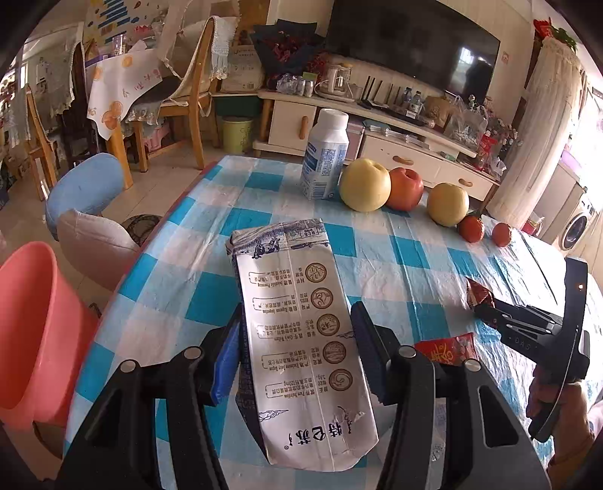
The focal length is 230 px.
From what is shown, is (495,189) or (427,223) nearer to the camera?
(427,223)

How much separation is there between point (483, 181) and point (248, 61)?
179.6cm

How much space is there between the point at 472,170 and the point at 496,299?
1.499 metres

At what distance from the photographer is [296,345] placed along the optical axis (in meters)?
0.102

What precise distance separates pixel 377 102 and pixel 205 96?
1098mm

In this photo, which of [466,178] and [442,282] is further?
[466,178]

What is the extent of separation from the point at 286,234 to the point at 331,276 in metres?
0.034

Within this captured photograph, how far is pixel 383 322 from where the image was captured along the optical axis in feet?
0.705

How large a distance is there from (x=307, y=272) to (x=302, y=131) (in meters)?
1.294

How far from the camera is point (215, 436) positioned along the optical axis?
0.392 feet

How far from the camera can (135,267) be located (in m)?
0.199

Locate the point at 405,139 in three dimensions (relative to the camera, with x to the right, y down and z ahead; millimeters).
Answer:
(634, -678, 1220)

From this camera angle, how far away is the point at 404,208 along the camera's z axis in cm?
35.2

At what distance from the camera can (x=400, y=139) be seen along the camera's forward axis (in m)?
1.218

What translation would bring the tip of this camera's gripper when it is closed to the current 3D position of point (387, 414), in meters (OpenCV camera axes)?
(0.071, 0.103, 0.018)

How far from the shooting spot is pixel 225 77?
1.008 metres

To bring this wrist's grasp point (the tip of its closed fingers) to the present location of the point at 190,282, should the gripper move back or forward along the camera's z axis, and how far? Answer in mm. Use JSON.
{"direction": "forward", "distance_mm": 80}

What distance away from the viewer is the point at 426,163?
4.131 feet

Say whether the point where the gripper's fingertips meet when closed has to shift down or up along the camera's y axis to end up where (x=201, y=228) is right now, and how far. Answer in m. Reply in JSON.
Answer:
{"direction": "up", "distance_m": 0.061}

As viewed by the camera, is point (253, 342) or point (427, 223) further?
point (427, 223)

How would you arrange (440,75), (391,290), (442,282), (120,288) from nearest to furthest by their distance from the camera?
(120,288) → (391,290) → (442,282) → (440,75)

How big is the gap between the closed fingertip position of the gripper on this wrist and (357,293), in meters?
0.121

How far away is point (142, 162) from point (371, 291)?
1505 millimetres

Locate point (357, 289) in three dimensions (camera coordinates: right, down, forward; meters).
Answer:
(0.057, 0.042, 0.241)

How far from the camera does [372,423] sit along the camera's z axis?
8.3 cm

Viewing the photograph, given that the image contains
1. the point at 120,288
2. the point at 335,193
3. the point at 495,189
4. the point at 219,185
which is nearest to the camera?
the point at 120,288

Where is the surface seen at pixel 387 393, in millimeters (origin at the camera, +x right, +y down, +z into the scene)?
(29, 50, 65)
